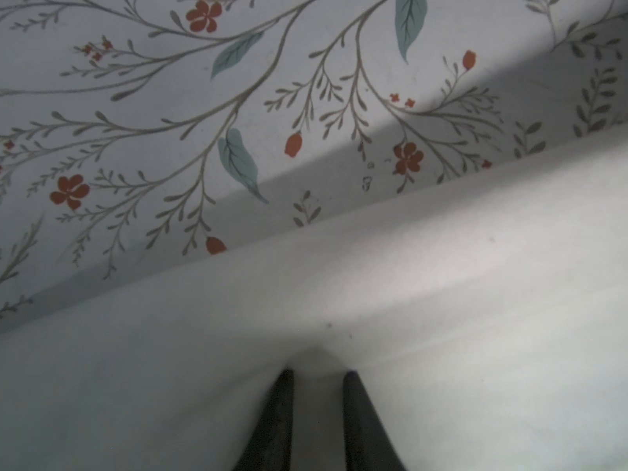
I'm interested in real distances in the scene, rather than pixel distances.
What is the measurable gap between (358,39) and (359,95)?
2.5cm

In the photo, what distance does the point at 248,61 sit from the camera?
4.57 inches

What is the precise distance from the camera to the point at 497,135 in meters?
0.111

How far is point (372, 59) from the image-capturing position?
0.116m

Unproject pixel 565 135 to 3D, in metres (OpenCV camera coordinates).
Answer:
(0.107, -0.040, 0.111)

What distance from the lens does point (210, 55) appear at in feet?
0.383

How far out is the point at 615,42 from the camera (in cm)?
11.6

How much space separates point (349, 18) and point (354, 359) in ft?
0.448

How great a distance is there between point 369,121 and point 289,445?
114 millimetres

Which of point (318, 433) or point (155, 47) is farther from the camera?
point (155, 47)

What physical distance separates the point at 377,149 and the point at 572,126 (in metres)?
0.084

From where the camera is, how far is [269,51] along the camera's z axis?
11.7cm

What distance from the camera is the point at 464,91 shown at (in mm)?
114

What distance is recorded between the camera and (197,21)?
0.389ft

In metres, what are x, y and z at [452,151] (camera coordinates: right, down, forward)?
(0.058, -0.033, 0.110)

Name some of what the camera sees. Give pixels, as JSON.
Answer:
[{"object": "white cloth", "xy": [470, 285]}]

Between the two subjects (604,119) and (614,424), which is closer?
(614,424)
